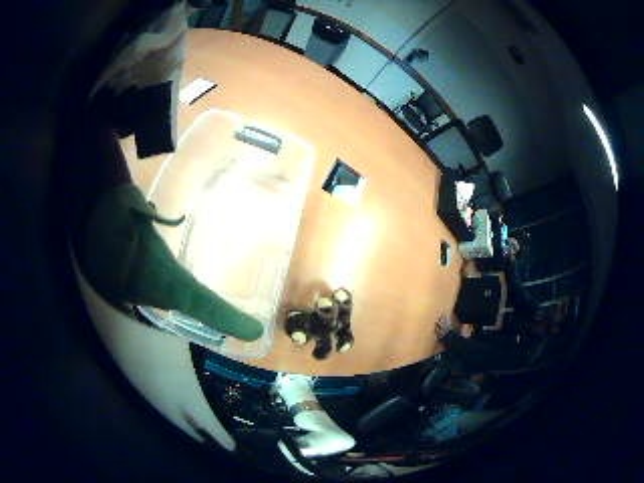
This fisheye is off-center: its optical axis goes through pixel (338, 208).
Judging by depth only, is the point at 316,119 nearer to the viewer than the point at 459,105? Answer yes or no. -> yes
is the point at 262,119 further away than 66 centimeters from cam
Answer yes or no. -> no
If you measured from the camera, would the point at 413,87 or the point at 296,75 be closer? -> the point at 296,75
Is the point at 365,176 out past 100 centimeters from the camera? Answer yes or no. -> no
